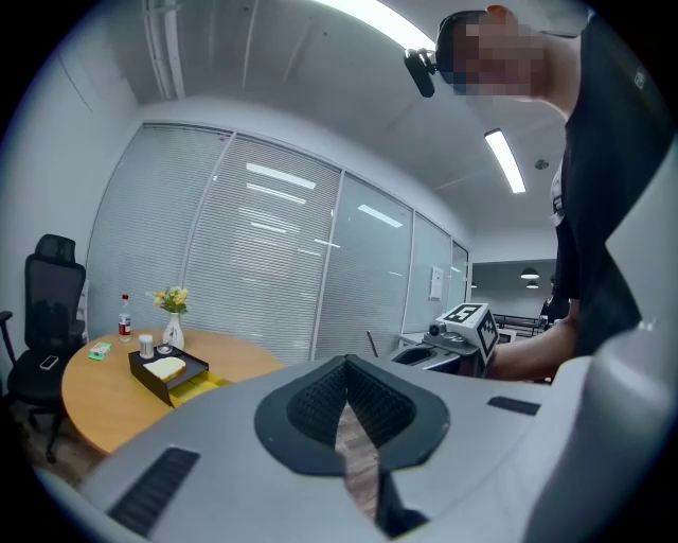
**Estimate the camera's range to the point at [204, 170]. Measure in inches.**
That's 36.3 in.

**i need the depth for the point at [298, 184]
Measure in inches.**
It's about 50.3 in away.

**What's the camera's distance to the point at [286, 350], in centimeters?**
About 121.0 cm from the camera.

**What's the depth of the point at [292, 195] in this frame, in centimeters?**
125.8 cm, roughly.

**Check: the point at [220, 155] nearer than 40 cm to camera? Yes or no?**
no

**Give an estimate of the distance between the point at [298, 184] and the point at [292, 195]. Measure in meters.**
Approximately 0.129 m.

